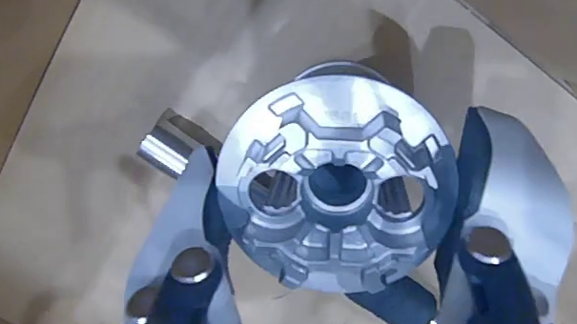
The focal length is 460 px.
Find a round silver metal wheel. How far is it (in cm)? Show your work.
Pixel: (329, 151)
Opposite edges: (256, 102), (419, 264)
Span in pixels = sqrt((419 - 256)^2 + (264 - 102)^2) = 230 px
Real span: about 5.4 cm
Depth = focal length * real span / span in pixels = 460 * 5.4 / 230 = 10.8 cm
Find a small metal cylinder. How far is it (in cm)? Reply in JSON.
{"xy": [166, 144], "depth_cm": 15.3}
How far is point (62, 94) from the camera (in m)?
0.166
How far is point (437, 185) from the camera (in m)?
0.104
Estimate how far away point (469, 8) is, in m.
0.144
